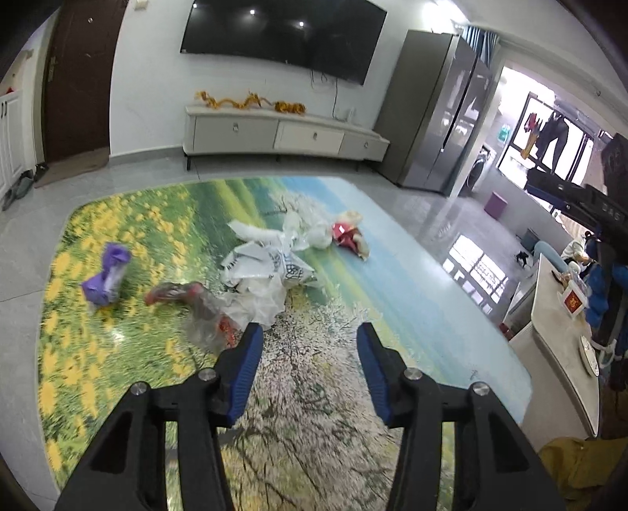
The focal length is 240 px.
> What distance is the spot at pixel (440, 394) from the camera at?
About 2.5 inches
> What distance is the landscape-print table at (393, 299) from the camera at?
About 11.5 inches
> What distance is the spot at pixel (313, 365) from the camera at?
About 8.0 inches
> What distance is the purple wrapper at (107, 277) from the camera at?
About 6.7 inches
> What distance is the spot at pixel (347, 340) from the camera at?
About 9.1 inches
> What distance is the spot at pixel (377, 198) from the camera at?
About 69.8 inches
